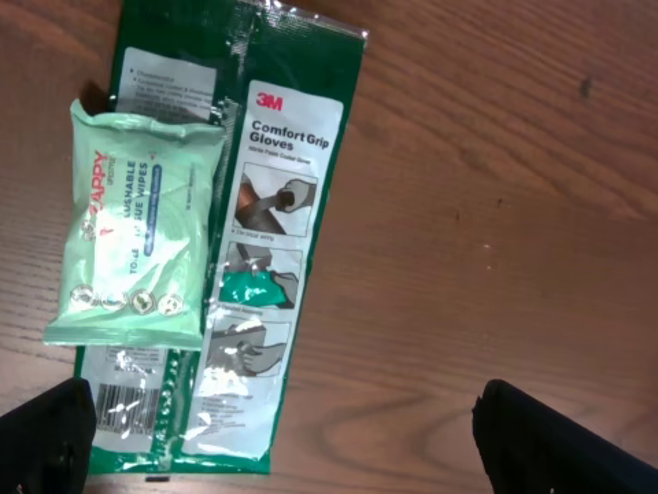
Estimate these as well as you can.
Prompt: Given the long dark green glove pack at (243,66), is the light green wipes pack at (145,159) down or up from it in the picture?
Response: down

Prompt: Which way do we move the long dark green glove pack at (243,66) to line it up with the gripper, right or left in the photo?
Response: right

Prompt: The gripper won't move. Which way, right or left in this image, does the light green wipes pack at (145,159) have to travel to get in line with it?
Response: right

